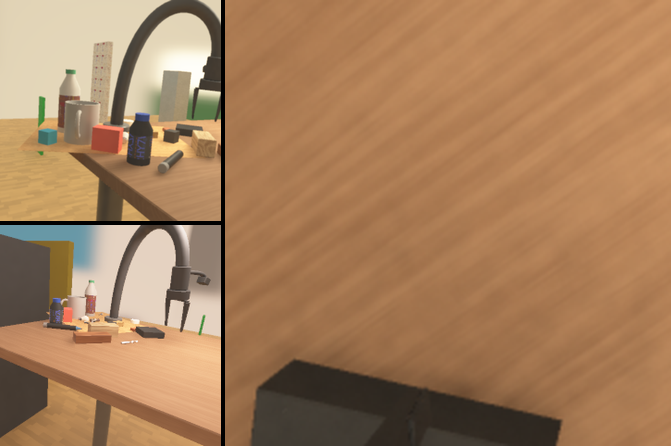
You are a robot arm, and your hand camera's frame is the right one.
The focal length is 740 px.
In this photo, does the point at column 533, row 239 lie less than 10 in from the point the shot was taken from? yes
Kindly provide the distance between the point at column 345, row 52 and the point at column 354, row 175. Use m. approx. 0.035 m
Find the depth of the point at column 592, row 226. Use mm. approx. 214 mm
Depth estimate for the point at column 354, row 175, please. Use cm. approx. 23.0 cm
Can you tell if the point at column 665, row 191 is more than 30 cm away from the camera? no
